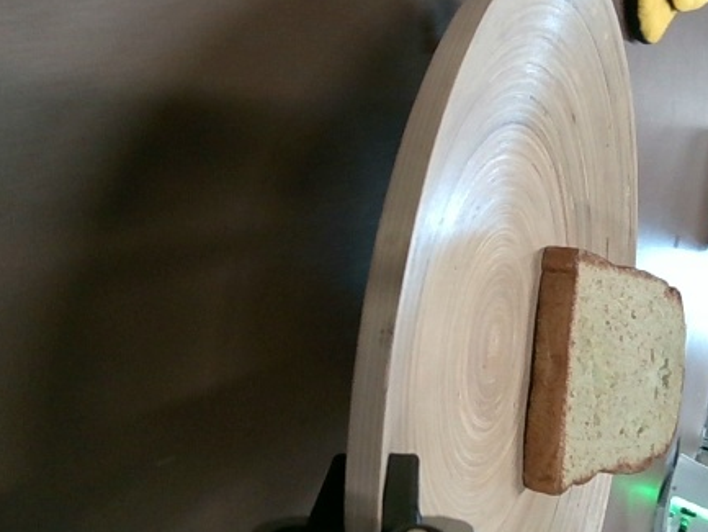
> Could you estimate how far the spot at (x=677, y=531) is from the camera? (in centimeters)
It's 115.2 cm away.
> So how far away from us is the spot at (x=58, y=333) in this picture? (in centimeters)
The spot at (x=58, y=333) sits about 14.9 cm away.
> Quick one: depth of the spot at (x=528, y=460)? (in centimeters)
It's 29.0 cm away.
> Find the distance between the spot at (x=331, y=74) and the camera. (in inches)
8.1 in, roughly.
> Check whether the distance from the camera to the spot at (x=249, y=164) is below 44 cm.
Yes.
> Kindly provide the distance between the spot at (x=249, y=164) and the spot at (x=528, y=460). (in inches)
Estimated: 7.7 in.
